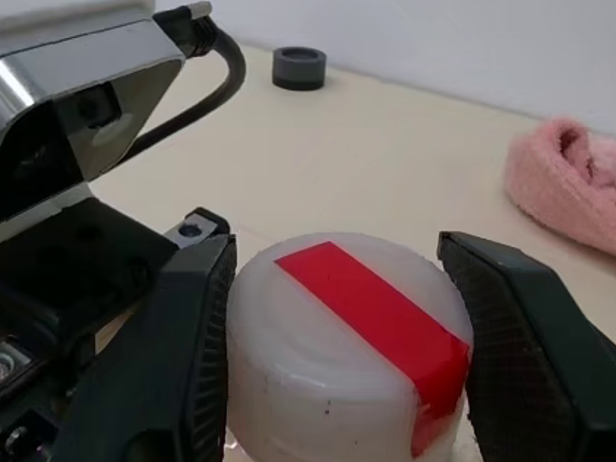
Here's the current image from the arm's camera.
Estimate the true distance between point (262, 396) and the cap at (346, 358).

About 1.3 centimeters.

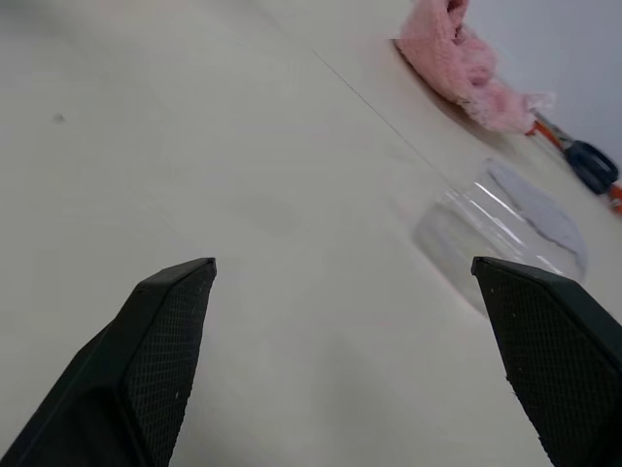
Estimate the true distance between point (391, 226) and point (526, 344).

About 16.9 centimeters.

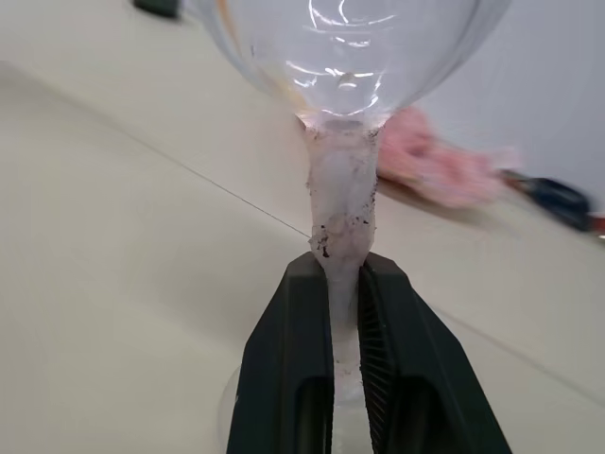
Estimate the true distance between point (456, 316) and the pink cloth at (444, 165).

About 14.9 centimeters.

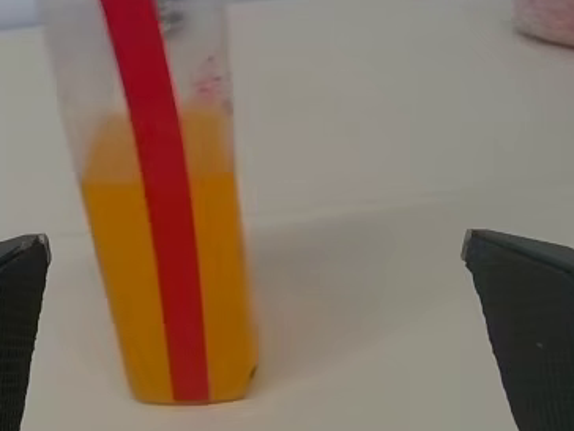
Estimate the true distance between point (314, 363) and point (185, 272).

About 6.4 centimeters.

